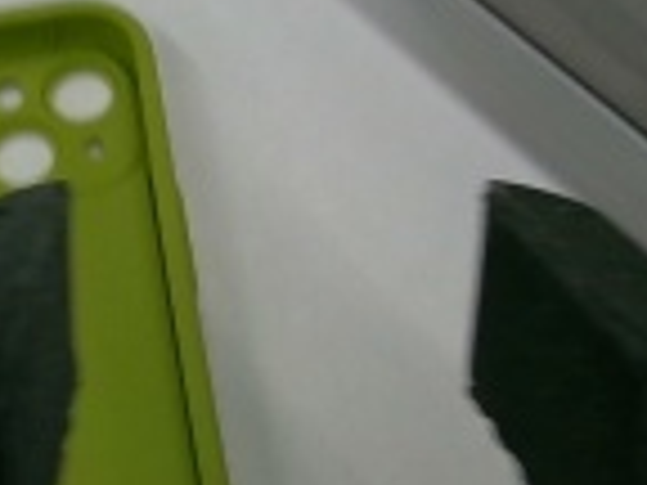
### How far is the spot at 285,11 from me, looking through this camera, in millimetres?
207 mm or so.

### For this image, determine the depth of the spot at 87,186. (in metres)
Close to 0.18 m.

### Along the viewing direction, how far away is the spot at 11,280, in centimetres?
About 8 cm.

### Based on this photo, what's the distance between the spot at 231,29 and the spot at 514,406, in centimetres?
I get 13 cm.

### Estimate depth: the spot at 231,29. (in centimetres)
That's 20 cm.

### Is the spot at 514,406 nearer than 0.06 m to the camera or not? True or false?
False

